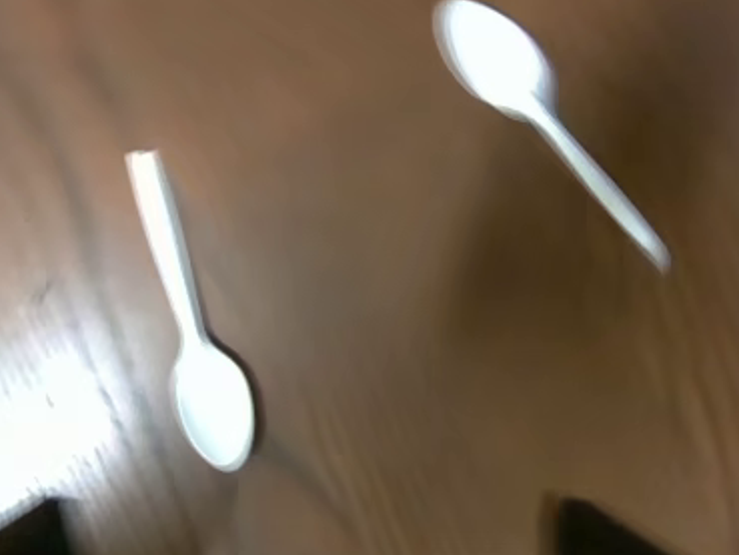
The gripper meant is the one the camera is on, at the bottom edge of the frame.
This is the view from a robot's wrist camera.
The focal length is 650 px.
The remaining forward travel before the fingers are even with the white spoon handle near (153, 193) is twenty-six centimetres.
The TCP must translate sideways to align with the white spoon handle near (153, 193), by eight centimetres left.
